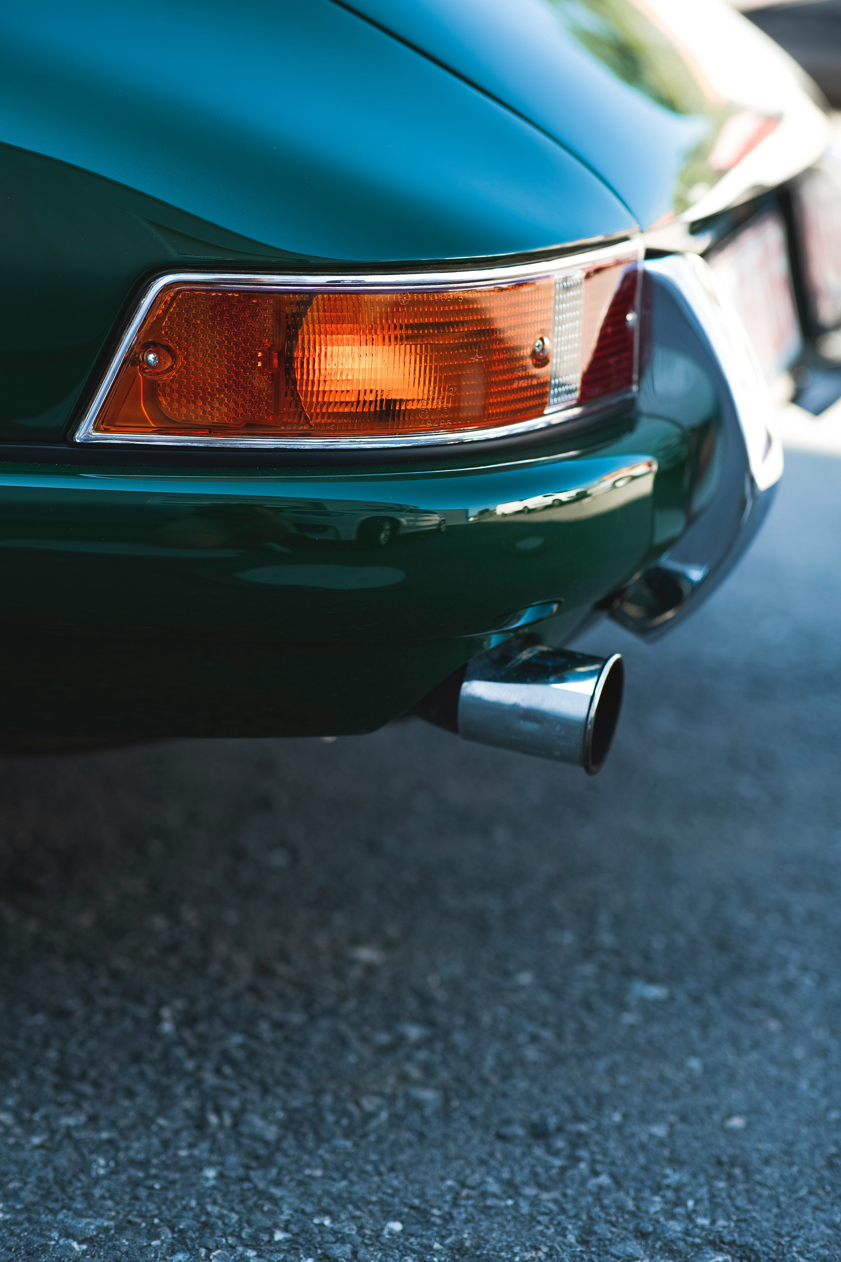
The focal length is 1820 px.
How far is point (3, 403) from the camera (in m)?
0.897
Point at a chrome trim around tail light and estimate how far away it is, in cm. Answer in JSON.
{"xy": [386, 282], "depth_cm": 90.0}
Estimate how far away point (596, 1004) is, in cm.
113.5
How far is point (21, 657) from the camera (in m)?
0.934
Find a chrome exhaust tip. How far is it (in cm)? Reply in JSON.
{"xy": [535, 702], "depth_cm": 94.9}
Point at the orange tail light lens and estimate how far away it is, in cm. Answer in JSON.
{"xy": [371, 357], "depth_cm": 90.9}
